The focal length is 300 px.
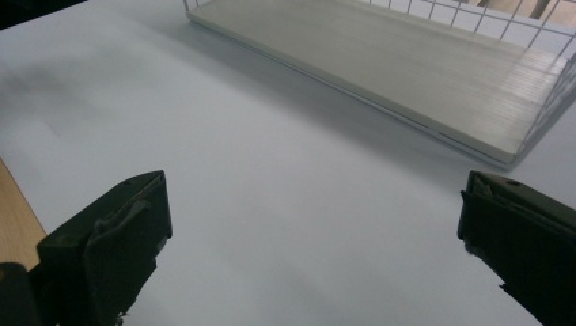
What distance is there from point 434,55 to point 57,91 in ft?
1.270

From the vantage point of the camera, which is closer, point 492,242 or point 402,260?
point 492,242

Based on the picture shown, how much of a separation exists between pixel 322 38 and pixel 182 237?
245 mm

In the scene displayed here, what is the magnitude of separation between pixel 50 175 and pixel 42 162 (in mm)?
21

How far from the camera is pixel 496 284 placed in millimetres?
166

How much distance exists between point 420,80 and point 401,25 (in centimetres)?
10.3

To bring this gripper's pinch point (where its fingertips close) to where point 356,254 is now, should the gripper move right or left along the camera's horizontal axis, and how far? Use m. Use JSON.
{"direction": "right", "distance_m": 0.034}

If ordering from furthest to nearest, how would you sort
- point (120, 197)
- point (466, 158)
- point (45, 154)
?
point (45, 154)
point (466, 158)
point (120, 197)

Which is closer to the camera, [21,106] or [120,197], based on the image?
[120,197]

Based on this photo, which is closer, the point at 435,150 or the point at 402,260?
the point at 402,260

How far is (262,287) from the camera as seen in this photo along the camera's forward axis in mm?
174

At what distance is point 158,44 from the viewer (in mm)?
362

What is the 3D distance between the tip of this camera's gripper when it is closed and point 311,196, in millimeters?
101

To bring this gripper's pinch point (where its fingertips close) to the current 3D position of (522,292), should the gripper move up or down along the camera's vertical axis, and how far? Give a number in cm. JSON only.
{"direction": "down", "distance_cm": 2.4}

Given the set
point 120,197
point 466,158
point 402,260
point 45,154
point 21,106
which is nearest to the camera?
point 120,197

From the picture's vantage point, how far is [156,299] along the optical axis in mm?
173

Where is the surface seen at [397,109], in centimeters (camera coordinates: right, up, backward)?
(9.2, 4.5, -24.6)

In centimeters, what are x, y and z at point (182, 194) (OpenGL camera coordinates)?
(-7.7, -2.4, -21.8)

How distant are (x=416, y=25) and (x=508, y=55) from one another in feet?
0.313

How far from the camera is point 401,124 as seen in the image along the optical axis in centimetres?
25.1

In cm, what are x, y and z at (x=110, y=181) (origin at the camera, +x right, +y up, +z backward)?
(-13.8, -1.5, -22.9)

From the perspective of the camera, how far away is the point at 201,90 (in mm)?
297

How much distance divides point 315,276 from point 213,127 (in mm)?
155

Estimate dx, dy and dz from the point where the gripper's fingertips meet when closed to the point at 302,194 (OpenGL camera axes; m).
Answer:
(0.002, -0.017, -0.100)

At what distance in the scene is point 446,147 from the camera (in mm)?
231

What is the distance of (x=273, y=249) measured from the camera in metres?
0.188

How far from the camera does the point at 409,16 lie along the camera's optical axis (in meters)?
0.337
